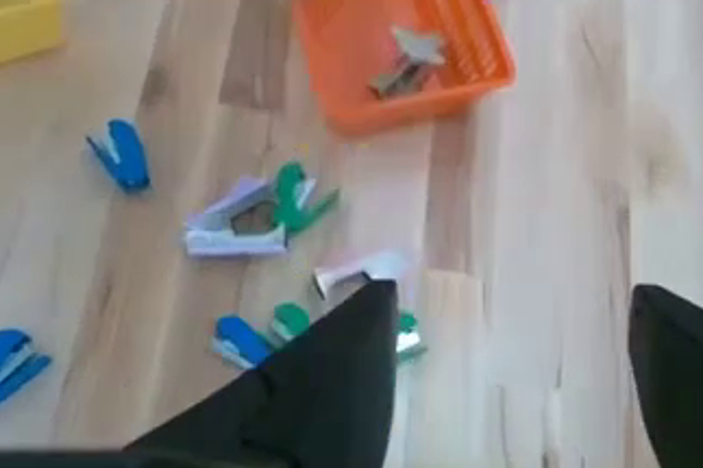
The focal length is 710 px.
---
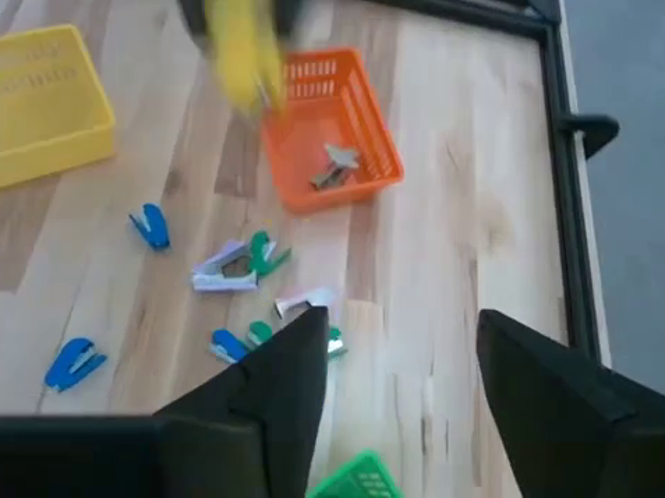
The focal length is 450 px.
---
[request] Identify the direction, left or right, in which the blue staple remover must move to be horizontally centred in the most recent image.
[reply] right
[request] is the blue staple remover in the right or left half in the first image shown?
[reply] left
